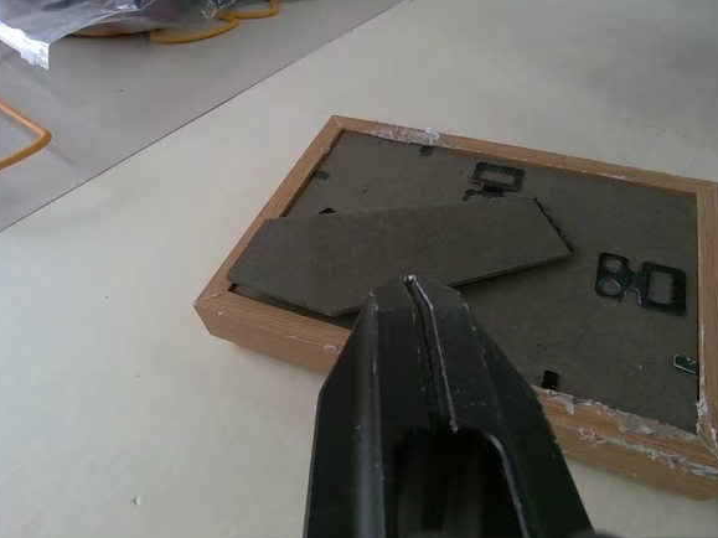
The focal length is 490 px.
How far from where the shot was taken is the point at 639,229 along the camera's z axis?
16.9cm

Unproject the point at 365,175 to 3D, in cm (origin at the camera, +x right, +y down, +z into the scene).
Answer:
(0.3, -3.8, 19.9)

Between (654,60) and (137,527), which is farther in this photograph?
(654,60)

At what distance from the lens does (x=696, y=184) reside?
0.18m

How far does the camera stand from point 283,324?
0.499 ft

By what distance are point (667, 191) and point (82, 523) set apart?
23.2 cm

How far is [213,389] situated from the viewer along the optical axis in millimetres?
180

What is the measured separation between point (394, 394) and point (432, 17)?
0.36 meters

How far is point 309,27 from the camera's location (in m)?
0.36

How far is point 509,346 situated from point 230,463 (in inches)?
3.86

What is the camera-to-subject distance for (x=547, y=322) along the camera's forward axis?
5.81 inches

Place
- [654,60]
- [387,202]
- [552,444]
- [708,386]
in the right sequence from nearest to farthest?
[552,444], [708,386], [387,202], [654,60]

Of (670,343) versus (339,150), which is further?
(339,150)

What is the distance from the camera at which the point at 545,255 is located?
0.16 meters

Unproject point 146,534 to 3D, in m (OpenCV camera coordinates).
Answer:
(-0.065, 0.082, 0.150)

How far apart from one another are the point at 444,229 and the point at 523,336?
4.6 cm

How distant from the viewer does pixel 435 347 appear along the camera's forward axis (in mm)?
68

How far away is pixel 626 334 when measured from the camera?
5.62 inches

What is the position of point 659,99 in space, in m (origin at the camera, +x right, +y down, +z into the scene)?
(0.171, -0.097, 0.272)

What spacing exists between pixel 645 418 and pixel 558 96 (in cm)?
21.1

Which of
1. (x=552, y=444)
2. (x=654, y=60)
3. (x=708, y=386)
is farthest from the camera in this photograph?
(x=654, y=60)
